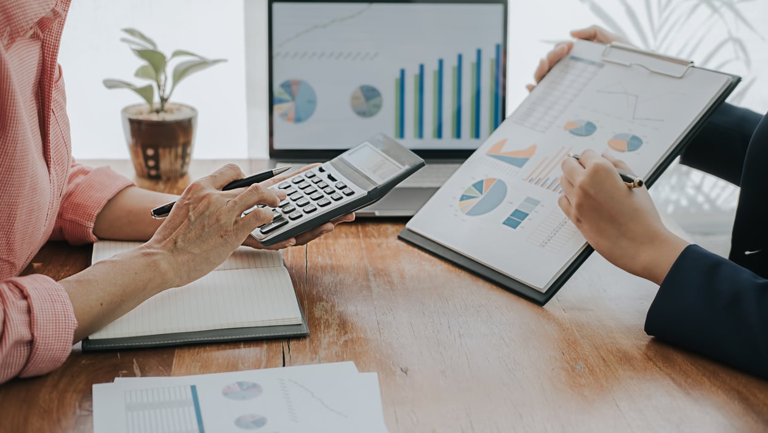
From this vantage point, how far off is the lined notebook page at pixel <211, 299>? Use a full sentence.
From the lens, the lined notebook page at pixel <211, 299> is about 95.0 centimeters away.
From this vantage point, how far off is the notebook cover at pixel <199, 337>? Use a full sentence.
From the lens, the notebook cover at pixel <199, 337> is about 91.0 centimeters away.
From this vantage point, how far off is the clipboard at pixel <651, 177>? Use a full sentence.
From the lens, the clipboard at pixel <651, 177> is about 102.3 centimeters away.
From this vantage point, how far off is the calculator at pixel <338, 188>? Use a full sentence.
From the lens, the calculator at pixel <338, 188> is about 103.9 centimeters away.
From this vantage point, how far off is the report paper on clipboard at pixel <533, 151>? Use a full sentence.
From the lens, the report paper on clipboard at pixel <533, 151> is about 111.0 centimeters away.
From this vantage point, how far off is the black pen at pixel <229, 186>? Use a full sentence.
From the lens, the black pen at pixel <229, 186> is about 100.4 centimeters away.
